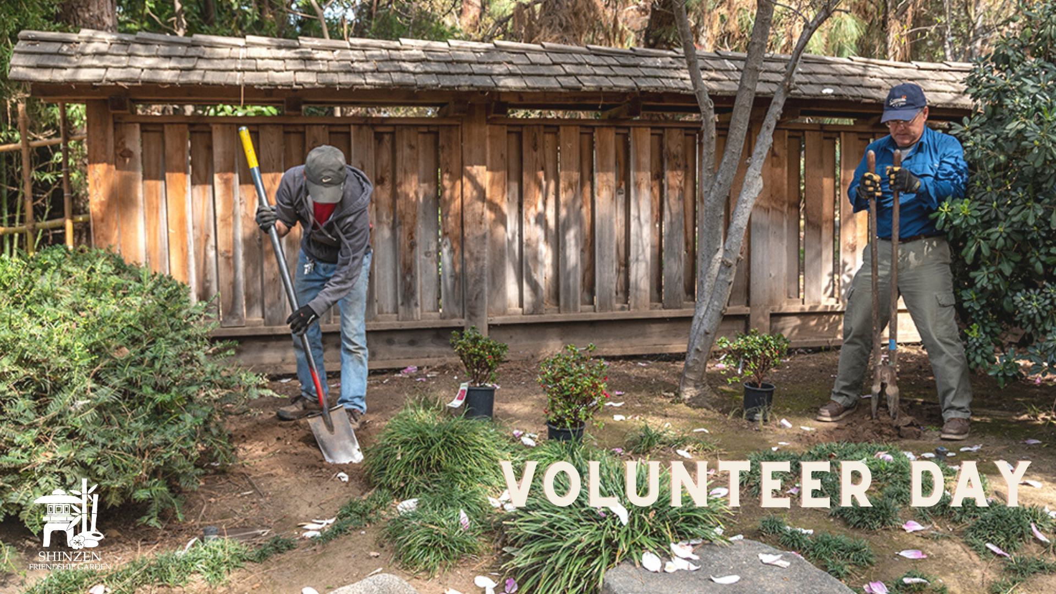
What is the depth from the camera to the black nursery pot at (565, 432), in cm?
461.3
